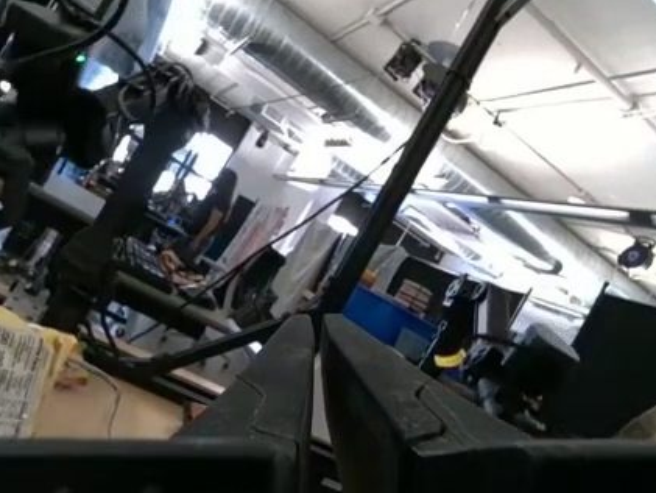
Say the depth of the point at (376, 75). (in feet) About 15.8 feet
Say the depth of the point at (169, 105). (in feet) About 2.1 feet
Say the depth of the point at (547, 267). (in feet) About 17.7 feet
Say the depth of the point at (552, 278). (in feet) About 17.8 feet
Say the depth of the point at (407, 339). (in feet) About 8.7 feet
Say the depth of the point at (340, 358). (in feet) About 0.3 feet
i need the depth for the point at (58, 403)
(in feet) About 1.8 feet
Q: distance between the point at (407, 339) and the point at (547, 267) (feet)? About 10.8 feet
